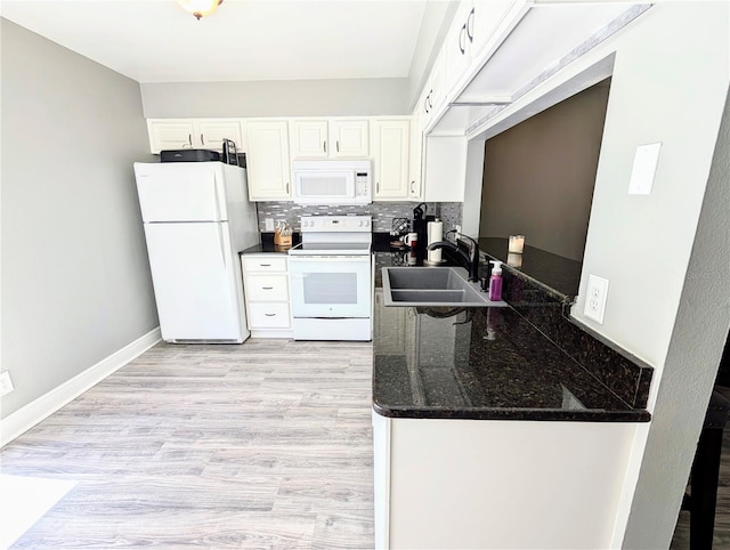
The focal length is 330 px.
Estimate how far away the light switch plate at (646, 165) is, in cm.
73.6
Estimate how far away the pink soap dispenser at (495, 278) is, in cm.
157.6
